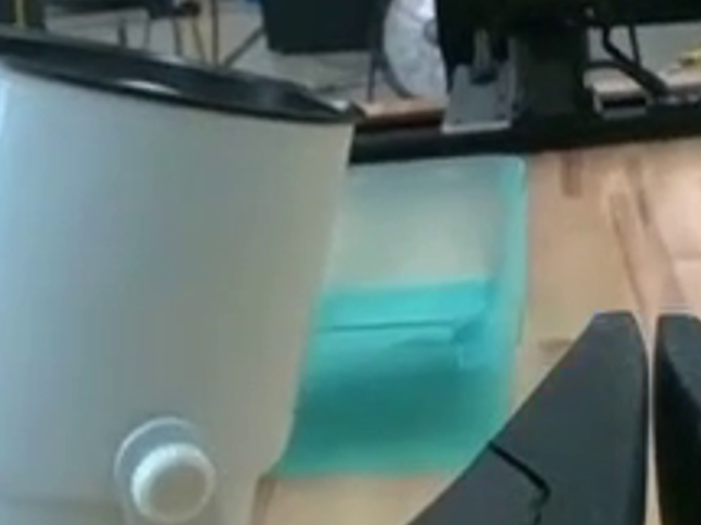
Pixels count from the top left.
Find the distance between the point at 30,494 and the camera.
roughly 24 cm

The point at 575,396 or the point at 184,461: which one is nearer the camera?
the point at 575,396

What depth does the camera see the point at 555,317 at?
roughly 53 cm

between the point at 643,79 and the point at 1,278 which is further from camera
the point at 643,79

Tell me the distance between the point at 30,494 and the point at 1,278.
roughly 5 cm

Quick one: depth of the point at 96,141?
roughly 23 cm

